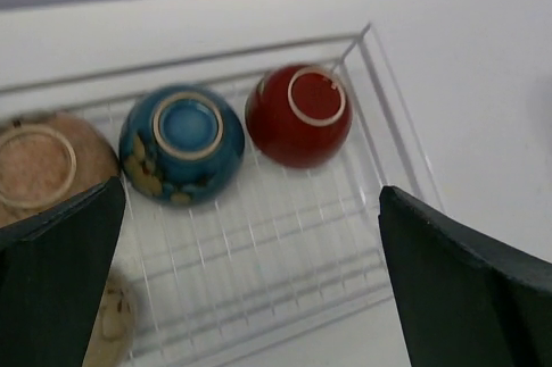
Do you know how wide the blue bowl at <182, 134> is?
My estimate is 11.2 cm.

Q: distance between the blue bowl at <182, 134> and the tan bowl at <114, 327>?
The distance is about 16.2 cm.

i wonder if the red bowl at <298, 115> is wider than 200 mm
no

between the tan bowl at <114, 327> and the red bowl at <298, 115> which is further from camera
The red bowl is the more distant one.

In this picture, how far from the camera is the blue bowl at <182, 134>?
The depth is 38.4 cm.

